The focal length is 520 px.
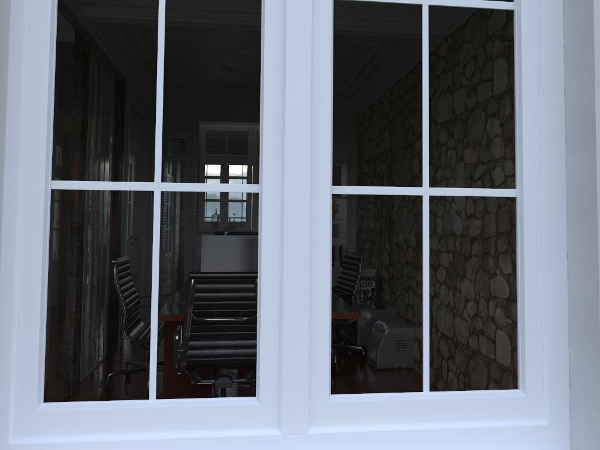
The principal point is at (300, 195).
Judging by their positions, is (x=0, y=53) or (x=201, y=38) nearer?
(x=0, y=53)

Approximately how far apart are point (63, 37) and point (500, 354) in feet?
13.2

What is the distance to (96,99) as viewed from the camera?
454 cm

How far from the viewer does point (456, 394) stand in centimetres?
142

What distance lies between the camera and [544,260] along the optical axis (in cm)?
145

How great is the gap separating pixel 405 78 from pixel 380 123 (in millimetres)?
940

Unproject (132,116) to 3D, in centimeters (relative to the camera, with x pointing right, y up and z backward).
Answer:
(-194, 92, -600)

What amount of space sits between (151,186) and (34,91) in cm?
38

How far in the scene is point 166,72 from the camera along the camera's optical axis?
586cm

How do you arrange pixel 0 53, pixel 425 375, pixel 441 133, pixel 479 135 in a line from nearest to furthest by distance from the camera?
pixel 0 53, pixel 425 375, pixel 479 135, pixel 441 133

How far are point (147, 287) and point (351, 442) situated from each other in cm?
581

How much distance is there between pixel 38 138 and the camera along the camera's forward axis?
4.34 ft

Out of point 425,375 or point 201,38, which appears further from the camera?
point 201,38

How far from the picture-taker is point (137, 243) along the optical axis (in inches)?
257

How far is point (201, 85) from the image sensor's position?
637cm

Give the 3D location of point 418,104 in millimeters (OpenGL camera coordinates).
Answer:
(1071, 834, -4706)

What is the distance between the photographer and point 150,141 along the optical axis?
6.84 meters

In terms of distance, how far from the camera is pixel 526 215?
1.46 meters

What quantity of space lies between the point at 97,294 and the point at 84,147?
141cm

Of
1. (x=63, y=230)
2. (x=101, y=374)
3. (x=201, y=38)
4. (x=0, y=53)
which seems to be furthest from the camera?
(x=63, y=230)

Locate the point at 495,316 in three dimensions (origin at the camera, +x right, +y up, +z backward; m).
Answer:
(1.22, -0.75, -3.23)

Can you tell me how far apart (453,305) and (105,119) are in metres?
3.48

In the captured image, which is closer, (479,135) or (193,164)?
(479,135)
